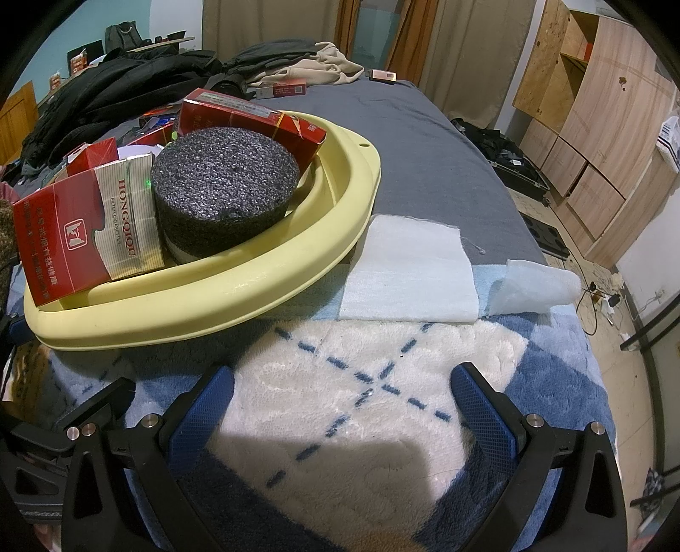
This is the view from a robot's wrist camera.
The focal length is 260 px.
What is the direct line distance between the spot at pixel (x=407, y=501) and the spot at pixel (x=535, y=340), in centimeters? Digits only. 10.3
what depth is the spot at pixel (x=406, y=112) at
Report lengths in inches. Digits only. 13.1
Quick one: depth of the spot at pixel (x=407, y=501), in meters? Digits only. 0.076
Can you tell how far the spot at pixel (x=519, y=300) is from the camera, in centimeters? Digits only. 11.5
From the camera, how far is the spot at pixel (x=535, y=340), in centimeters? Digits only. 11.3
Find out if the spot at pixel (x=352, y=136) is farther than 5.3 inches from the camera yep
